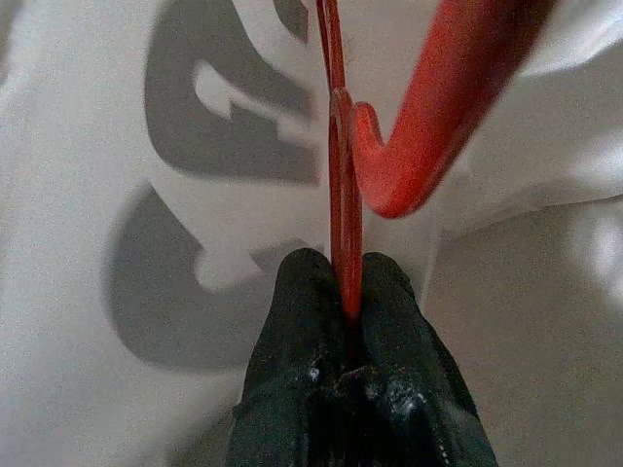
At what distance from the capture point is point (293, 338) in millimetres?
63

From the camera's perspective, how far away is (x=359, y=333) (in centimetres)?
6.9

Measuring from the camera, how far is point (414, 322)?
0.216 feet

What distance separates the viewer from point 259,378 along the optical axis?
6.1cm

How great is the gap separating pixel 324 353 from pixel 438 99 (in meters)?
0.04

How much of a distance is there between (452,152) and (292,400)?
0.133 feet

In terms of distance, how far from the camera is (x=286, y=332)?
0.213ft

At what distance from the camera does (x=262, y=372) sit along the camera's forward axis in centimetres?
6.2

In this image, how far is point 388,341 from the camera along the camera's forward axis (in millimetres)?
63

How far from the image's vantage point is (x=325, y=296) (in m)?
0.07

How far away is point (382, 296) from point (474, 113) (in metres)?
0.04

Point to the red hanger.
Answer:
(342, 195)

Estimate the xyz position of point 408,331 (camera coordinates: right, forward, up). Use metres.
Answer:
(0.016, 0.064, -0.017)

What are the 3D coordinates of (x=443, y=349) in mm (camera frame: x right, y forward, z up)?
(21, 63, -19)

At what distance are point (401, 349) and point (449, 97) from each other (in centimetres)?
3.8
